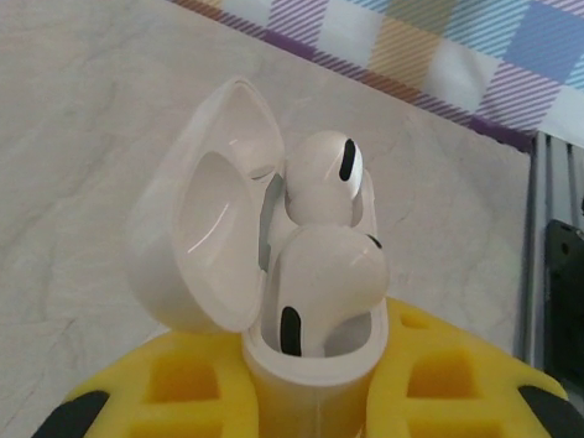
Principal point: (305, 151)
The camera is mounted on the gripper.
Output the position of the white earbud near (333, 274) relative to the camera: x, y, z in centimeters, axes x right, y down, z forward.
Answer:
[0.4, 1.7, 6.7]
